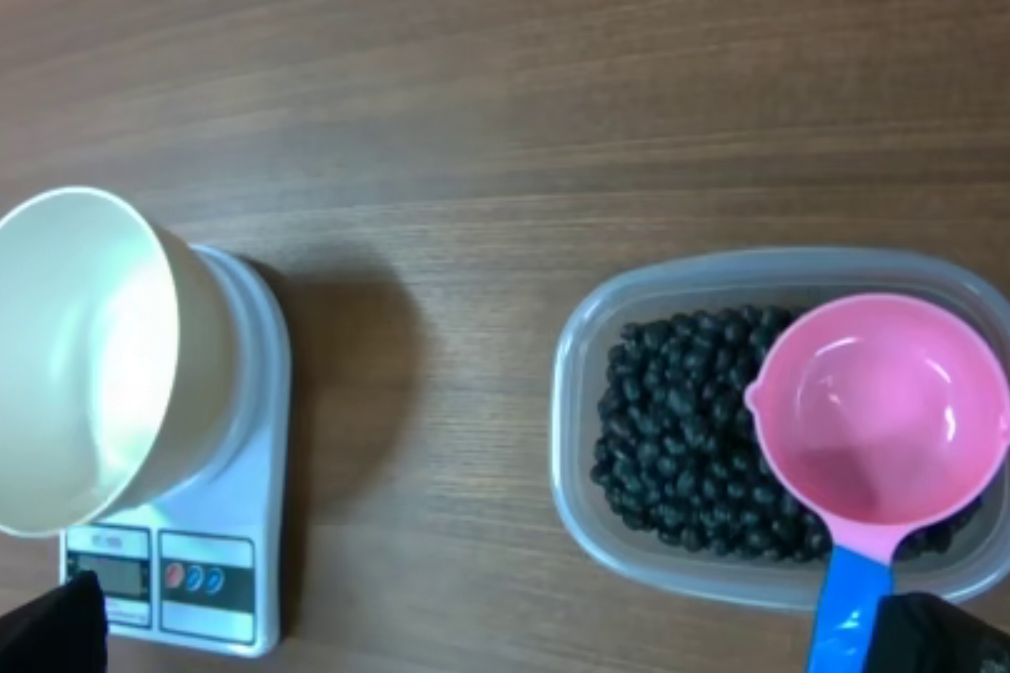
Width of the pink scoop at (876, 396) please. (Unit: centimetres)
7.4
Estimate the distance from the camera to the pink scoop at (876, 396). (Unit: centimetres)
26.6
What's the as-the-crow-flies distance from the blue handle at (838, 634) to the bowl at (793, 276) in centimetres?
11.8
